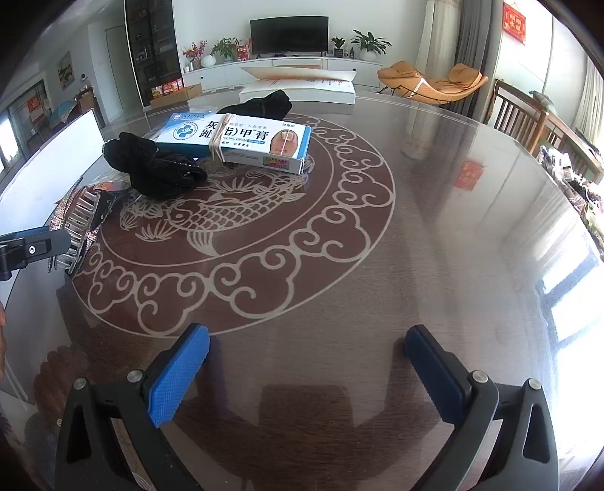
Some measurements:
### What's the distance to the box at (x=241, y=141) from the camera position (cm)?
17.2

### what depth is the point at (x=472, y=334) at
Report lengths in cm.
11.1

### Which is the closer of the two, the point at (x=312, y=409) or the point at (x=390, y=263)?
point at (x=312, y=409)

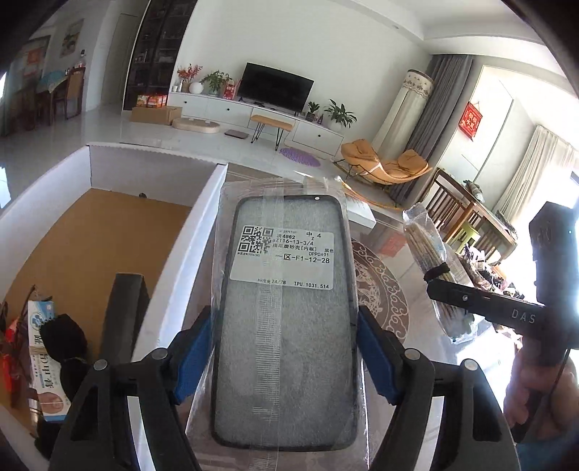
### What's the distance to the large open white box at (x=203, y=217) from the camera position (cm)?
23.8

### what depth is the swab bag at (x=427, y=246) at
Report lengths in cm.
18.1

### Which is the closer of the two, the black-rimmed phone case at (x=285, y=253) or the point at (x=223, y=108)?
black-rimmed phone case at (x=285, y=253)

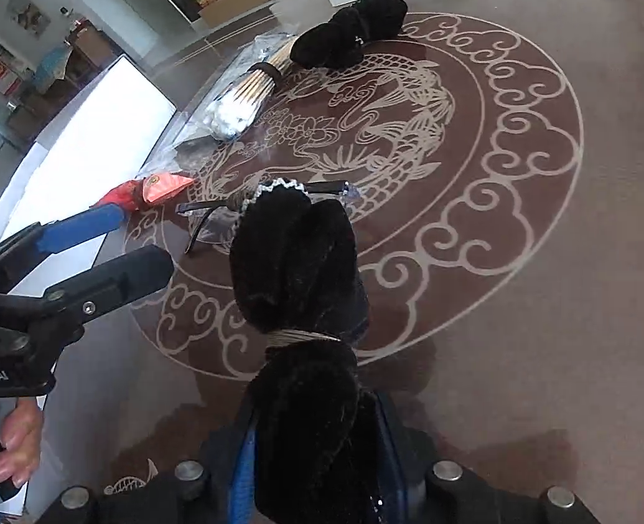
### What's the distance to the table at (x=587, y=341) from the camera position (cm)?
11.4

### what depth is the black velvet pouch at (x=302, y=359) at
Report lengths in cm.
10.3

### Which is the closer of the two, the point at (x=177, y=5) or the point at (x=388, y=414)?
point at (x=388, y=414)

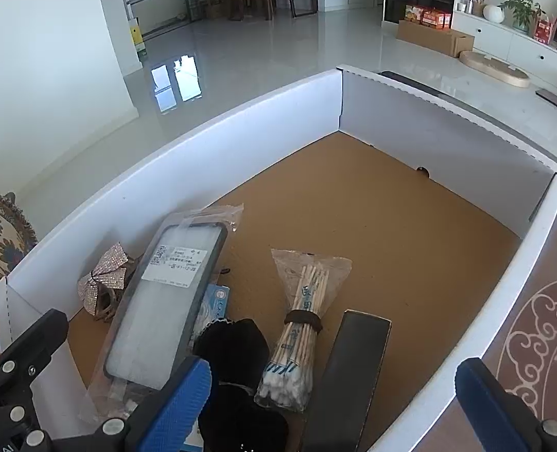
### What's the distance to the rhinestone bow at (x=103, y=273) from the camera position (cm)?
26.8

### what depth is the bagged phone case at (x=160, y=309) at
Report lengths in cm.
23.8

### Which is the closer of the two, the long black box at (x=351, y=381) or the point at (x=178, y=97)?
long black box at (x=351, y=381)

